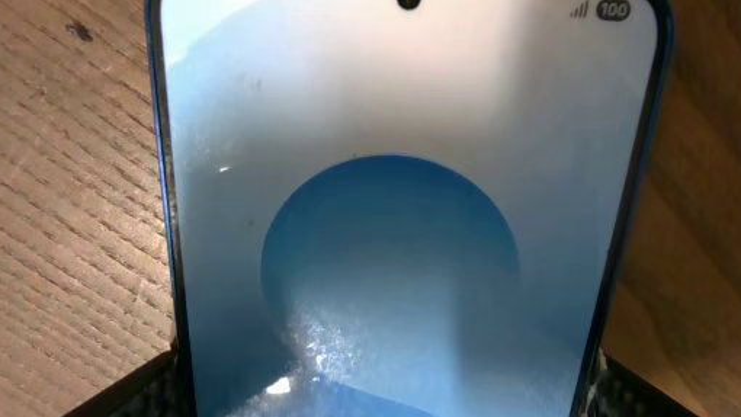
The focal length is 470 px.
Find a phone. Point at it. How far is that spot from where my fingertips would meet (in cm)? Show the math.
Where the fingertips would meet: at (382, 381), depth: about 9.5 cm
Phone: at (407, 98), depth: about 7.3 cm
Ahead = object depth - fingertip depth = 7.3 - 9.5 = -2.2 cm
Right of the fingertips: about 0.4 cm
Down from the fingertips: about -5.2 cm
Straight-line distance = sqrt(ahead^2 + right^2 + down^2) = sqrt((-2.2)^2 + 0.4^2 + (-5.2)^2) = 5.7 cm
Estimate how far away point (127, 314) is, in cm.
9.3
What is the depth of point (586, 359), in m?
0.09
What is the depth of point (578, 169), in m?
0.08
